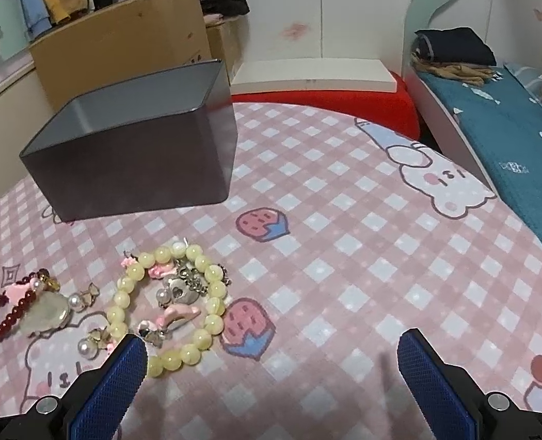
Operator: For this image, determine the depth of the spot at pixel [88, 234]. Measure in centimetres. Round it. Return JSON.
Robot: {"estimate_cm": 20}
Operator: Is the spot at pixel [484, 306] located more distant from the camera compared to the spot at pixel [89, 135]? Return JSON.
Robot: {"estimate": false}
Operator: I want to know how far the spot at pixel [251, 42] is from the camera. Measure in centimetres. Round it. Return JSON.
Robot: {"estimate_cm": 132}
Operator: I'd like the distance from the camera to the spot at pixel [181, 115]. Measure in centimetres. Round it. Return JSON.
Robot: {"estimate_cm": 16}
